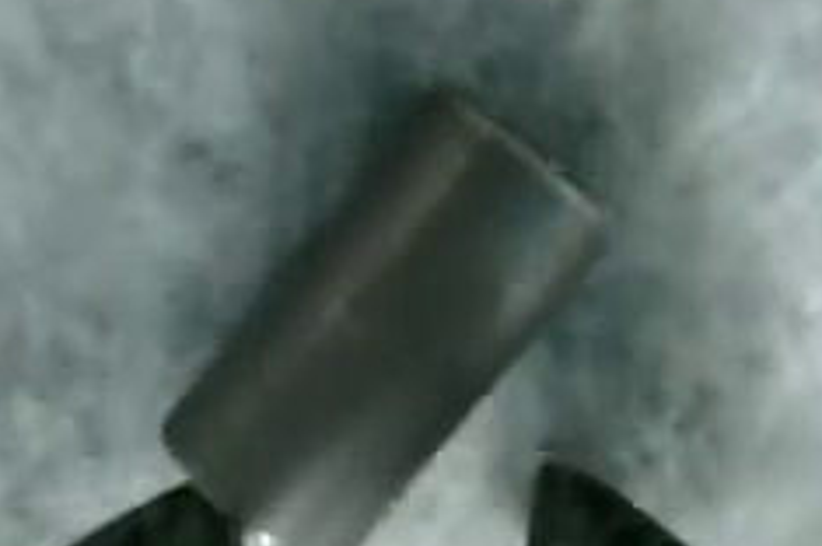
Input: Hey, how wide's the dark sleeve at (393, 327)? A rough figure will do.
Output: Probably around 2 centimetres.
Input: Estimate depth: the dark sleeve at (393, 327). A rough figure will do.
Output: Its depth is about 11 centimetres.
